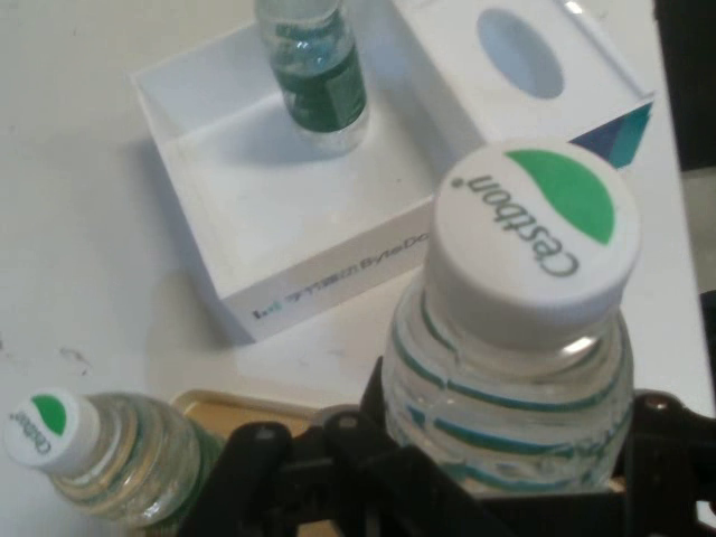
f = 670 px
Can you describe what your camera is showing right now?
A black gripper is at a clear bottle with a white cap, above a white table with two more bottles and an open white box.

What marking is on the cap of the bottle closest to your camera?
The cap has a green leaf-like shape and the word "Cestbon" printed on it.

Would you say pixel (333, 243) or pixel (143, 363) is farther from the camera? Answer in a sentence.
Pixel (143, 363) is deeper.

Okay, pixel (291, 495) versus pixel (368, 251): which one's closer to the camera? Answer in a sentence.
Pixel (291, 495) is the nearer one.

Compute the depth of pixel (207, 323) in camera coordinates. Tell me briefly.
0.477 metres from the camera.

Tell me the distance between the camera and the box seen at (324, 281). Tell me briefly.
Roughly 0.433 metres.

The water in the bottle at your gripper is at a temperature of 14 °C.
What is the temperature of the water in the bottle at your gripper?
14 °C

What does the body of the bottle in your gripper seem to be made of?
Clear plastic

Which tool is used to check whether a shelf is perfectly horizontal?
A spirit level

